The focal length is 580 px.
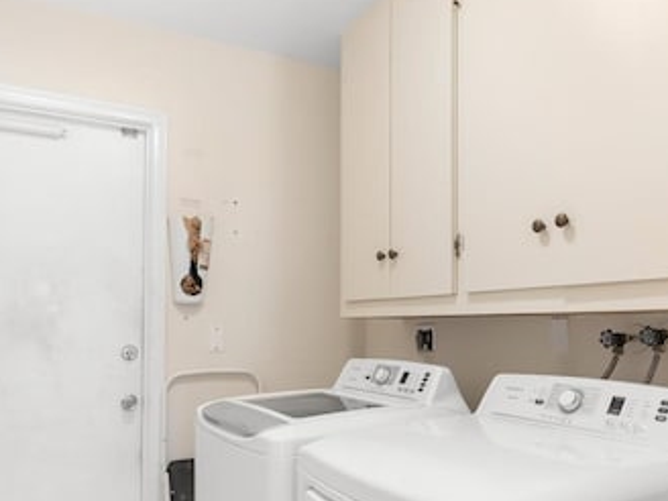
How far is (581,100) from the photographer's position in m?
1.32

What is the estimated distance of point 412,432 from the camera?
1.32 metres

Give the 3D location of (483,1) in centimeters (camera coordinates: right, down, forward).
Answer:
(40, -65, 163)

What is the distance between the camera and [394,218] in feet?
6.44

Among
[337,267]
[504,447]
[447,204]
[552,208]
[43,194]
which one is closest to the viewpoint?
[504,447]

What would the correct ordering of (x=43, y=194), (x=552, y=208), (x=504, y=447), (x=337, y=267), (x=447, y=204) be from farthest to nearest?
1. (x=337, y=267)
2. (x=43, y=194)
3. (x=447, y=204)
4. (x=552, y=208)
5. (x=504, y=447)

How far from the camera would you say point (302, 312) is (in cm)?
262

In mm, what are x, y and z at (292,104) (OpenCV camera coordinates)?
(-187, -640, 2720)

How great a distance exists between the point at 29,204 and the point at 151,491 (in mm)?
1188

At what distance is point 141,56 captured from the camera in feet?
8.02

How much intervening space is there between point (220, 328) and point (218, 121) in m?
0.88

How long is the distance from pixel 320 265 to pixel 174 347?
2.51ft

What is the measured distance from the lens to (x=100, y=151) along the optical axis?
232 centimetres

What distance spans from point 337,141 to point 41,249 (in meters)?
1.36

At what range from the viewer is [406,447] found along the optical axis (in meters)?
1.18

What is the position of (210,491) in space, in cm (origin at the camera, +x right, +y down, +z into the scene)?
(-36, 71, 162)

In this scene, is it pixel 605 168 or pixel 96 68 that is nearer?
pixel 605 168

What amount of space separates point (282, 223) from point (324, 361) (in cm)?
66

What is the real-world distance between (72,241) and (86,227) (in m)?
0.08

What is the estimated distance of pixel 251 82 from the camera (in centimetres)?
265

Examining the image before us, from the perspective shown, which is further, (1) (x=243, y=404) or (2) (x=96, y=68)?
(2) (x=96, y=68)

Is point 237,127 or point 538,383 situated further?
point 237,127

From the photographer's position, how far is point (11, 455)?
80.5 inches
